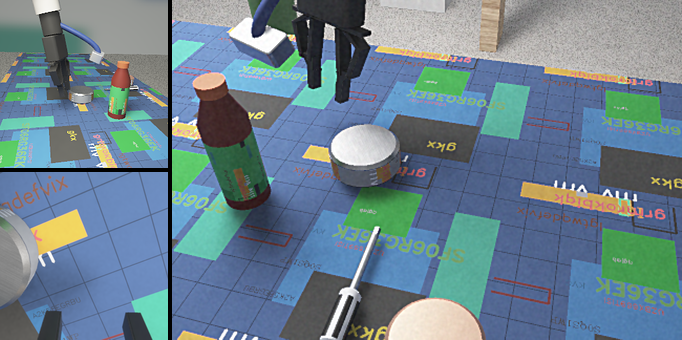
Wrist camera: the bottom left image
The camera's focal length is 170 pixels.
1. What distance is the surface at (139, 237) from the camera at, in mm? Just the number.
155
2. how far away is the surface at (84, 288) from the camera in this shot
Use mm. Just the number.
170
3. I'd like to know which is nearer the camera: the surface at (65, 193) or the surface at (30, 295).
surface at (65, 193)
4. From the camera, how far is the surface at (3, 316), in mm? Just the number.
179
